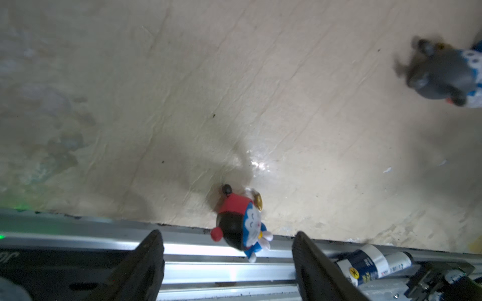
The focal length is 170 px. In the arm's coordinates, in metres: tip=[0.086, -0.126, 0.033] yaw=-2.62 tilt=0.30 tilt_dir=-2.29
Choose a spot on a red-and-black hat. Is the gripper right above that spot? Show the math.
Red-and-black hat: at (238, 221)
Going straight down, the gripper lands at: (228, 238)
Offset right in the image ≈ 0.007 m
Offset up in the image ≈ 0.009 m
Image right, in the arm's axes = (cos(yaw), sin(yaw)) = (cos(-2.62), sin(-2.62)) = (-0.867, -0.498)
Image up, in the arm's axes = (-sin(yaw), cos(yaw)) = (0.498, -0.867)
Move = offset right × image right + offset up × image up = 0.007 × (-0.867, -0.498) + 0.009 × (0.498, -0.867) = (-0.002, -0.011) m
New position = tip + move = (0.086, -0.126) + (-0.002, -0.011) = (0.084, -0.137) m
Distance to move = √((-0.002)² + (-0.011)²) = 0.011 m
Lined up (within 0.02 m)? 0.011 < 0.02, so yes
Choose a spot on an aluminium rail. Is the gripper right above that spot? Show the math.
Aluminium rail: at (78, 234)
Going straight down, the gripper lands at: (228, 238)
Offset right in the image ≈ -0.083 m
Offset up in the image ≈ -0.001 m
Image right, in the arm's axes = (cos(yaw), sin(yaw)) = (cos(-2.62), sin(-2.62)) = (-0.867, -0.498)
Image up, in the arm's axes = (-sin(yaw), cos(yaw)) = (0.498, -0.867)
Move = offset right × image right + offset up × image up = -0.083 × (-0.867, -0.498) + (-0.001) × (0.498, -0.867) = (0.071, 0.042) m
New position = tip + move = (0.086, -0.126) + (0.071, 0.042) = (0.157, -0.084) m
Distance to move = √(0.071² + 0.042²) = 0.082 m
Lined up (within 0.02 m)? 0.082 ≥ 0.02, so no
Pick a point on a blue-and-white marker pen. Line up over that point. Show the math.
Blue-and-white marker pen: at (375, 262)
Going straight down, the gripper lands at: (228, 238)
Offset right in the image ≈ 0.162 m
Offset up in the image ≈ -0.091 m
Image right, in the arm's axes = (cos(yaw), sin(yaw)) = (cos(-2.62), sin(-2.62)) = (-0.867, -0.498)
Image up, in the arm's axes = (-sin(yaw), cos(yaw)) = (0.498, -0.867)
Move = offset right × image right + offset up × image up = 0.162 × (-0.867, -0.498) + (-0.091) × (0.498, -0.867) = (-0.186, -0.002) m
New position = tip + move = (0.086, -0.126) + (-0.186, -0.002) = (-0.100, -0.128) m
Distance to move = √((-0.186)² + (-0.002)²) = 0.186 m
Lined up before the move (within 0.02 m)? 0.186 ≥ 0.02, so no
